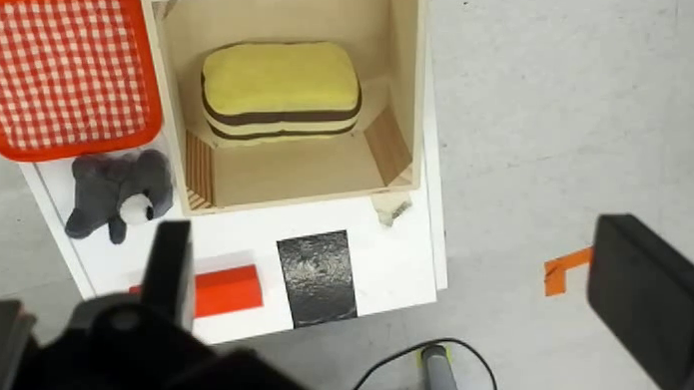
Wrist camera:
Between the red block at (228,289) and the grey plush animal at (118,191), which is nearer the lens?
The grey plush animal.
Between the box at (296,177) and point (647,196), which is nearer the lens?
The box at (296,177).
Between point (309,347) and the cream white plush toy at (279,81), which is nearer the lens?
The cream white plush toy at (279,81).
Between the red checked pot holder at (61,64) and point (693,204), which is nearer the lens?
The red checked pot holder at (61,64).
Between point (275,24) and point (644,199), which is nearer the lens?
Point (275,24).
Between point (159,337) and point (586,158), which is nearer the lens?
Point (159,337).
